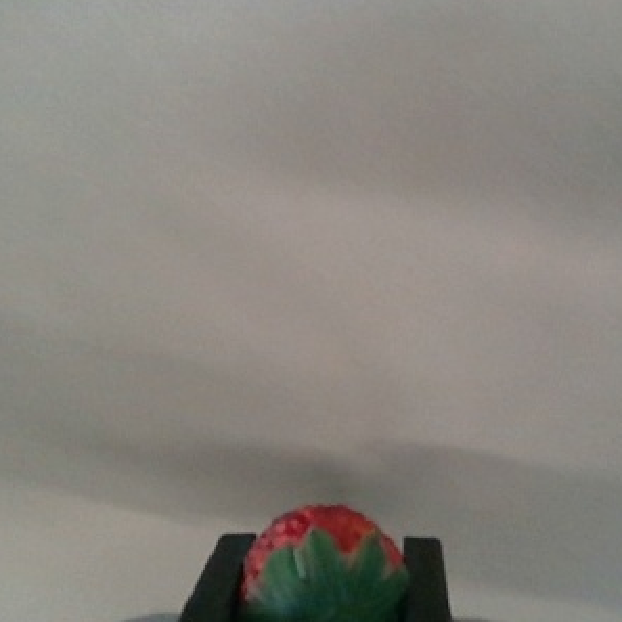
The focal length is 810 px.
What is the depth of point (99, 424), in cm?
17.9
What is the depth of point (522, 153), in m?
0.147
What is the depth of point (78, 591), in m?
0.201
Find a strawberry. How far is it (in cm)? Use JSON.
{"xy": [323, 570], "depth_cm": 13.0}
